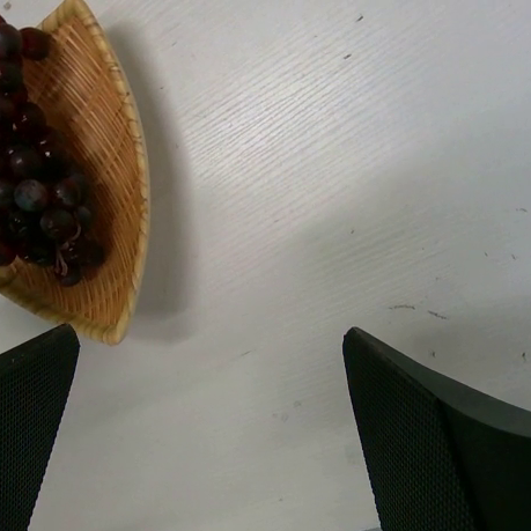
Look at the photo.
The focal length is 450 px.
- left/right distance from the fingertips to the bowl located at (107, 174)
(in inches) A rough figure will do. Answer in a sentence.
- The left/right displacement of the bowl located at (107, 174) relative to the tool tip is 3 in to the left.
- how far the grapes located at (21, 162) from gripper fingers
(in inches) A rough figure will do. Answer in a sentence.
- The Euclidean distance from the gripper fingertips to the grapes located at (21, 162) is 8 in.
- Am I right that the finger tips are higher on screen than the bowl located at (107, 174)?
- No.
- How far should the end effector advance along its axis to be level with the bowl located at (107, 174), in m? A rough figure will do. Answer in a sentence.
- The approach depth from the fingertips to the bowl located at (107, 174) is about 0.19 m.
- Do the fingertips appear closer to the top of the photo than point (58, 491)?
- Yes.
